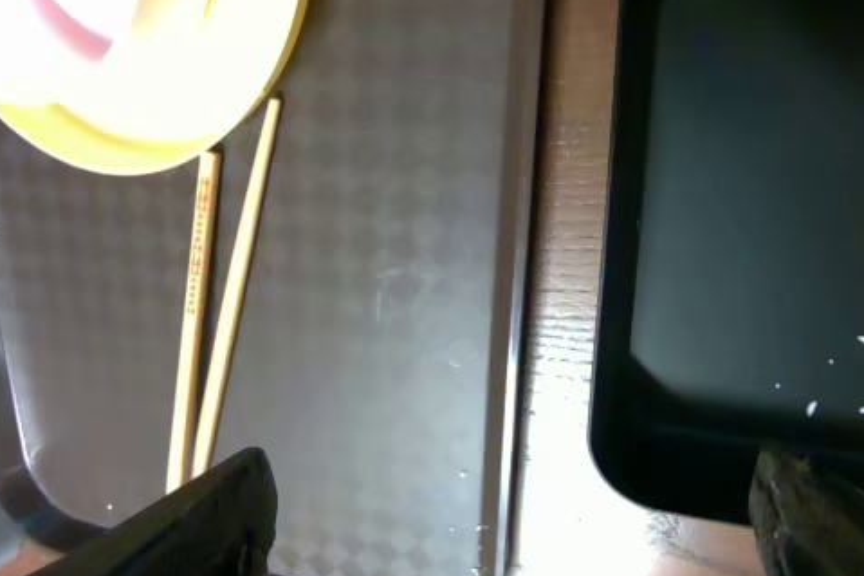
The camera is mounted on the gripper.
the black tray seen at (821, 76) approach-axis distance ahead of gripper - 12.6 cm.
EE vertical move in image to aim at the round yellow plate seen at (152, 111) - Up.
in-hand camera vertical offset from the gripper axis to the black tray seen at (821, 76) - Up: 5.4 cm.
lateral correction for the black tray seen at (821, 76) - Right: 10.2 cm.
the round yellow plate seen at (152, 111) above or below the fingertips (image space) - Above.
